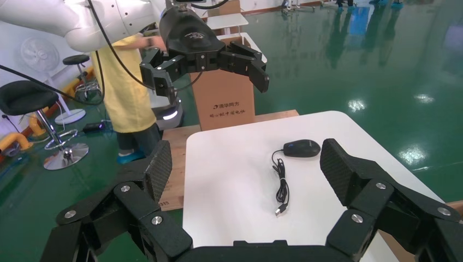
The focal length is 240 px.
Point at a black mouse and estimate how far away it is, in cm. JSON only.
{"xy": [302, 148], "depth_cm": 71.5}
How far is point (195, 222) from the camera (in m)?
0.558
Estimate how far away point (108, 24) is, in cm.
63.5
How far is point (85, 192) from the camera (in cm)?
186.3
